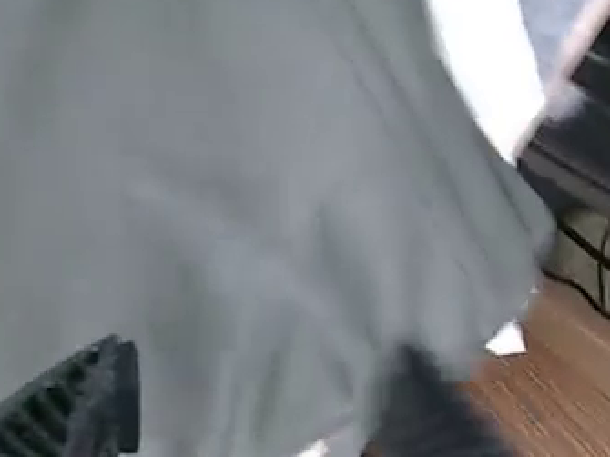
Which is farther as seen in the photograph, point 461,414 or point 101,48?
point 101,48

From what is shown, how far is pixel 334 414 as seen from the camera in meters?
0.243

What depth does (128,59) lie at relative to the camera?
21.4 centimetres

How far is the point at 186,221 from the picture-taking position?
22.6 cm

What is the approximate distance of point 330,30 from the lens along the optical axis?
21.6 centimetres

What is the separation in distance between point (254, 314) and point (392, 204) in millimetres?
49

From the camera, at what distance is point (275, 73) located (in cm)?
21.8

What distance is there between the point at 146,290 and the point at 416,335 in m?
0.077

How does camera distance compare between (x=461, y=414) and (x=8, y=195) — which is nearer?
(x=461, y=414)

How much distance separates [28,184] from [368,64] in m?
0.097

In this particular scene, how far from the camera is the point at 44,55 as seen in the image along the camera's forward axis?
21.1cm

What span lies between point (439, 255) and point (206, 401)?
78mm

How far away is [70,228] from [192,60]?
2.24 inches

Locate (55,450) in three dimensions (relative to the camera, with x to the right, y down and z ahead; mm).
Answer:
(-31, 28, 101)

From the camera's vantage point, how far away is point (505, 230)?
0.237 meters

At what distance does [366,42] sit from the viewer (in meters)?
0.219

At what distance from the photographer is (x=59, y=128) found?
0.710ft

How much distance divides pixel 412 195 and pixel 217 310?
0.204 feet

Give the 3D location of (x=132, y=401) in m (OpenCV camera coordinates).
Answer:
(-0.027, 0.027, 0.125)

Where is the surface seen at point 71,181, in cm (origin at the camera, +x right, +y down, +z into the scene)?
(-6.3, -1.3, 22.1)
